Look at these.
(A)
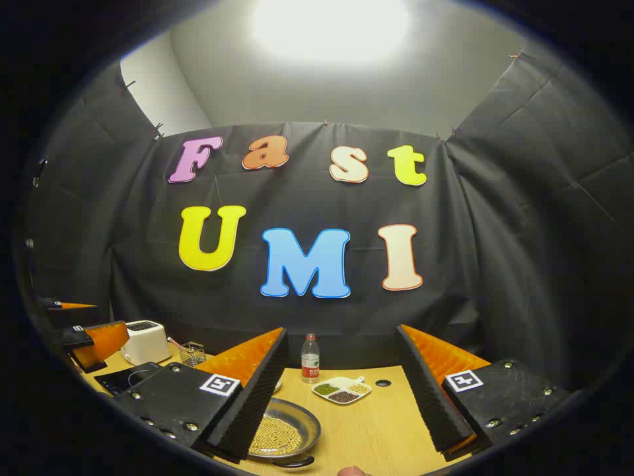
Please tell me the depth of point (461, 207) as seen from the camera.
0.764m.

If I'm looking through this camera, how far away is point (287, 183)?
0.897m.

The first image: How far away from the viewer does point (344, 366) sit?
0.668m.

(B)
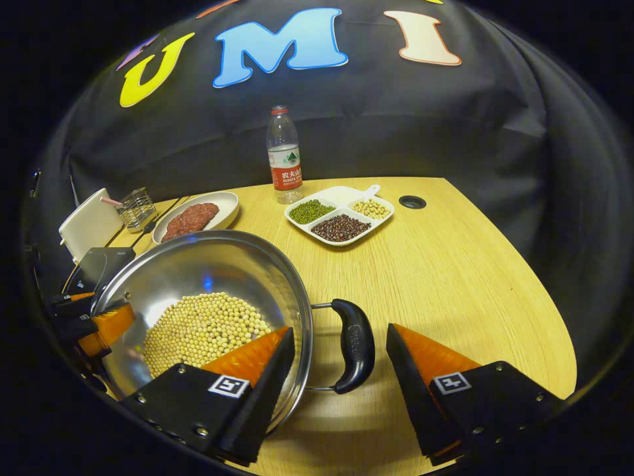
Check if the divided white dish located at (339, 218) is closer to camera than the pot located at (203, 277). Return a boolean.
False

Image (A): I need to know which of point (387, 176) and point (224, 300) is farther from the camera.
Point (387, 176).

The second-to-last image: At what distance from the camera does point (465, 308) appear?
0.641m.

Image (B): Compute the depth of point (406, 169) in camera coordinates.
0.463m.

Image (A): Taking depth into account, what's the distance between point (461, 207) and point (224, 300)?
1.093m.

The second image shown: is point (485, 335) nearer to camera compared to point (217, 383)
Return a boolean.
False

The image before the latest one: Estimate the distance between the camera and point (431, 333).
0.672m.

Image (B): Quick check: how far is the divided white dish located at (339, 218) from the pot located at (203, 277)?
0.225m.

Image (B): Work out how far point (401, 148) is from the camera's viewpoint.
0.427m.

